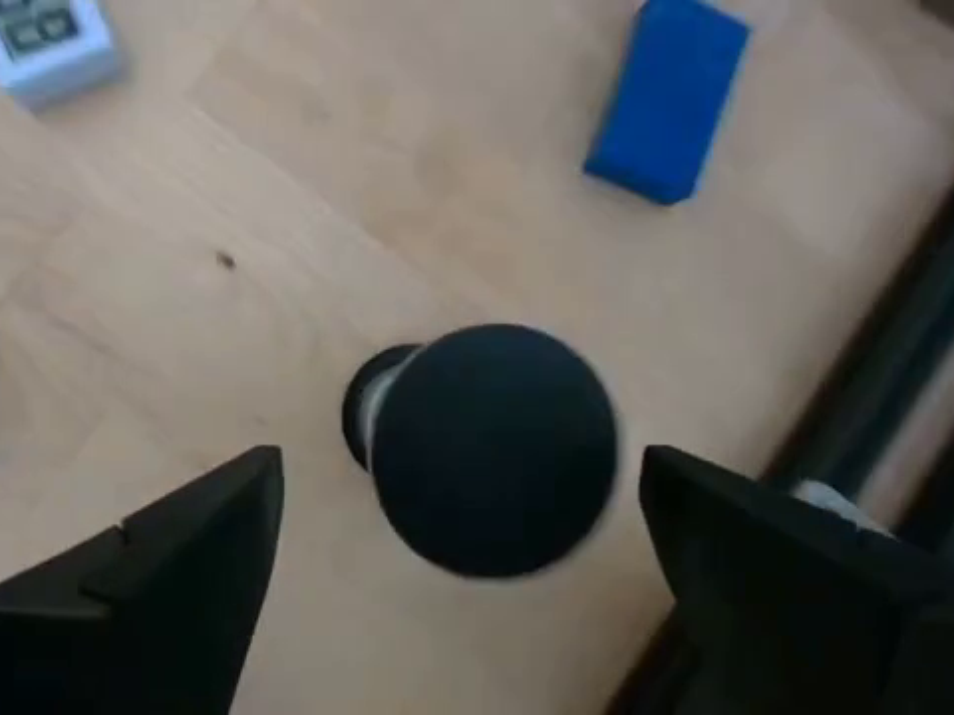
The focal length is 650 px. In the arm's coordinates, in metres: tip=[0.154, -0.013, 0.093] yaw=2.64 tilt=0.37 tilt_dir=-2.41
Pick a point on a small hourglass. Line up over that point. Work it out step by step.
Small hourglass: at (493, 447)
Spot straight below the gripper: (461, 468)
Error right in the picture ~ 0.002 m
Error up in the picture ~ 0.005 m
Picture right, in the arm's axes = (cos(yaw), sin(yaw)) = (cos(2.64), sin(2.64)) = (-0.877, 0.481)
Picture up, in the arm's axes = (-sin(yaw), cos(yaw)) = (-0.481, -0.877)
Move = error right * picture right + error up * picture up = 0.002 * (-0.877, 0.481) + 0.005 * (-0.481, -0.877) = (-0.004, -0.003) m
New position = tip + move = (0.154, -0.013) + (-0.004, -0.003) = (0.150, -0.016) m
Distance to move = sqrt((-0.004)**2 + (-0.003)**2) = 0.005 m
Lined up already (within 0.02 m)? 0.005 < 0.02, so yes
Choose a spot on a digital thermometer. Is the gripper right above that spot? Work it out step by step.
Digital thermometer: at (44, 40)
Spot straight below the gripper: (461, 468)
Error right in the picture ~ -0.106 m
Error up in the picture ~ 0.112 m
Picture right, in the arm's axes = (cos(yaw), sin(yaw)) = (cos(2.64), sin(2.64)) = (-0.877, 0.481)
Picture up, in the arm's axes = (-sin(yaw), cos(yaw)) = (-0.481, -0.877)
Move = error right * picture right + error up * picture up = -0.106 * (-0.877, 0.481) + 0.112 * (-0.481, -0.877) = (0.039, -0.149) m
New position = tip + move = (0.154, -0.013) + (0.039, -0.149) = (0.193, -0.162) m
Distance to move = sqrt(0.039**2 + (-0.149)**2) = 0.154 m
Lined up (within 0.02 m)? 0.154 >= 0.02, so no
